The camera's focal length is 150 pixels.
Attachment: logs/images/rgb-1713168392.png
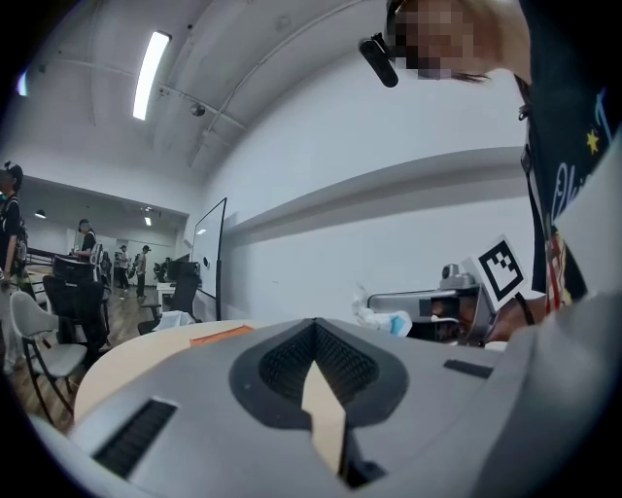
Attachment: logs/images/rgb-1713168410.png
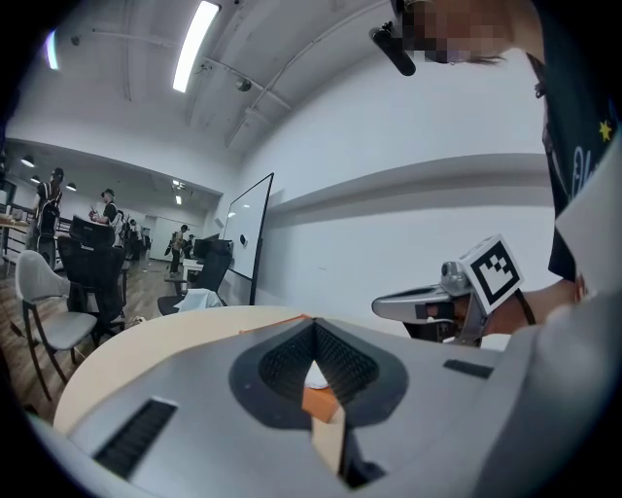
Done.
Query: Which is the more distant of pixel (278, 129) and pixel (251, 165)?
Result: It's pixel (251, 165).
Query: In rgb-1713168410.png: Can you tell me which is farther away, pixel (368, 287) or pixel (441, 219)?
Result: Pixel (368, 287) is farther.
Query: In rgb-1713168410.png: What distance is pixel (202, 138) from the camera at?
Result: The camera is 1.98 m from pixel (202, 138).
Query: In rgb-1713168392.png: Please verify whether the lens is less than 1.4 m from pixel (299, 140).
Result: Yes.
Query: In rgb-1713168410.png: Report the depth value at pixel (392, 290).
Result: 0.66 m, roughly.
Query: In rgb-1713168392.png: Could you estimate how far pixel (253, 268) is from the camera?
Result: About 1.26 m from the camera.
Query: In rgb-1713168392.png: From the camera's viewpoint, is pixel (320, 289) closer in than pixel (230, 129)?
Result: Yes.
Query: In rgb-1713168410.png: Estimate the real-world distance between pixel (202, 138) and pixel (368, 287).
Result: Roughly 3.52 m.
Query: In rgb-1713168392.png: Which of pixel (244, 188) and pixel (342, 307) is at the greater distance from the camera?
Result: Pixel (244, 188) lies farther out.
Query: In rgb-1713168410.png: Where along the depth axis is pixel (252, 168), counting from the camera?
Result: 2.03 m, roughly.
